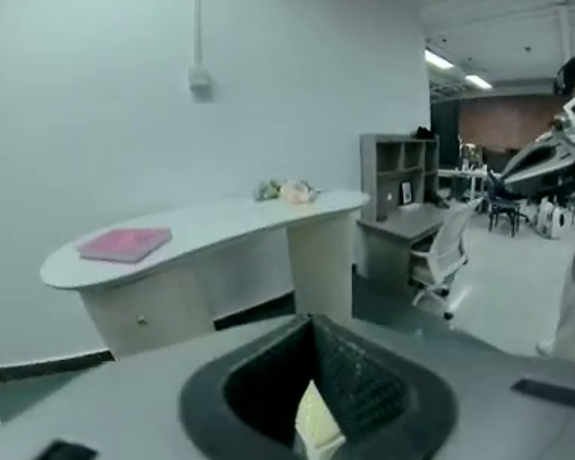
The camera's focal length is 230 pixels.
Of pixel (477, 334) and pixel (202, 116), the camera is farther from pixel (477, 334).
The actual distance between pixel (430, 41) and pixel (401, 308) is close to 3.77 meters.
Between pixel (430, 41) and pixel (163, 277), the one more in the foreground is pixel (163, 277).
